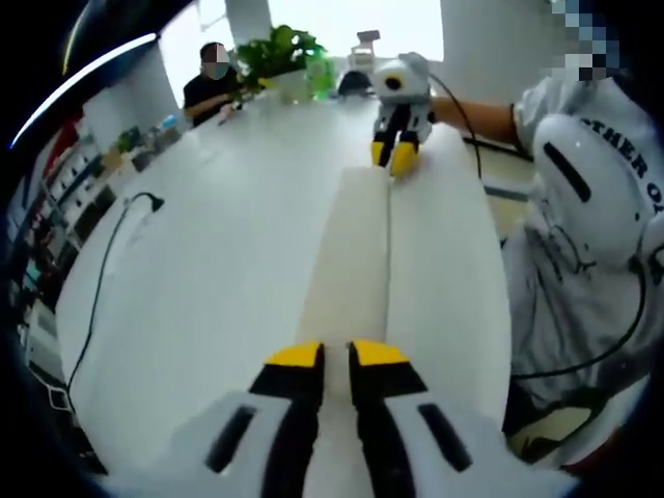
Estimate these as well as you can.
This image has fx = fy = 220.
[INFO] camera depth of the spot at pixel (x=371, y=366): 8.2 cm
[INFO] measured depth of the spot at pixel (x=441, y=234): 20.5 cm
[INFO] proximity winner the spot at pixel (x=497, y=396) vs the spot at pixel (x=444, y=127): the spot at pixel (x=497, y=396)
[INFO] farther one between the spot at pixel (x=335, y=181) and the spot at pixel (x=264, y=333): the spot at pixel (x=335, y=181)
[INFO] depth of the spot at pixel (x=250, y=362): 14.8 cm
